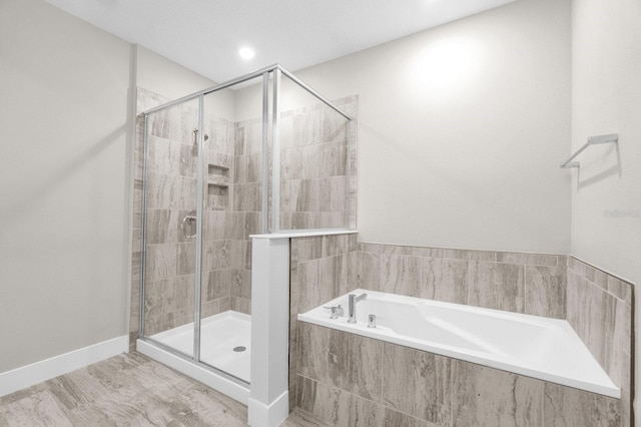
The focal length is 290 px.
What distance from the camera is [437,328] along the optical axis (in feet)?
6.67

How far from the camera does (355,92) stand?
8.60 ft

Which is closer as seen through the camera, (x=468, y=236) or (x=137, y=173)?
(x=468, y=236)

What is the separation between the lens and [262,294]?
163 cm

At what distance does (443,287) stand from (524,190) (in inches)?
33.8

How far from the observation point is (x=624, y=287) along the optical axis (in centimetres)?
106

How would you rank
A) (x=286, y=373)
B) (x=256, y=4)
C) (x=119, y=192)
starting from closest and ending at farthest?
1. (x=286, y=373)
2. (x=256, y=4)
3. (x=119, y=192)

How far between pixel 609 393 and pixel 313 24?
2.66 meters

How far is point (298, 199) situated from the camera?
2201 millimetres

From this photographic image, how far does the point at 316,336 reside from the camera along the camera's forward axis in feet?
5.65

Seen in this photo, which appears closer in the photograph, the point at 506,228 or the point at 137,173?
the point at 506,228

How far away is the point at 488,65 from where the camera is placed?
81.4 inches

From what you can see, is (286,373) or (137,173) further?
(137,173)

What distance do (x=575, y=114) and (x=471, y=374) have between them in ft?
5.31

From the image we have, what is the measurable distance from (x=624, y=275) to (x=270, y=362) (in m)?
1.62

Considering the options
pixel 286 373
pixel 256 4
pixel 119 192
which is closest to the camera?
pixel 286 373

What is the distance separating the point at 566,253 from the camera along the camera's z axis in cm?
182

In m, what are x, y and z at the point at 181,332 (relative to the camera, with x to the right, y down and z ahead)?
(-1.13, 0.96, 2.37)

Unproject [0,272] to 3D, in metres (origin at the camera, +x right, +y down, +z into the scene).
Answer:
(-2.02, 0.37, 1.84)

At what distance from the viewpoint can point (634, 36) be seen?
1.06 metres

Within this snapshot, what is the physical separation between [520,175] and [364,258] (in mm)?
1287

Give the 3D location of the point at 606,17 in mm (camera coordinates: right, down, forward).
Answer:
(1281, -877, 1307)

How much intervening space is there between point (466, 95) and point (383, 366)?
1918 mm
